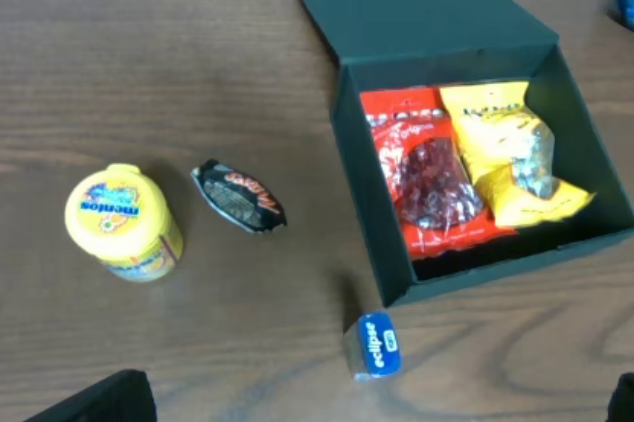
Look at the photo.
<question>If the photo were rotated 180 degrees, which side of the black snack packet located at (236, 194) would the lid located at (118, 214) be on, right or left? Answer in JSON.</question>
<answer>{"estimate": "right"}</answer>
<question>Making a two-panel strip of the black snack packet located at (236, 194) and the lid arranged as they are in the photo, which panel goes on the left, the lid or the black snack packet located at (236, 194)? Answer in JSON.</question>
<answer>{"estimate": "the lid"}</answer>
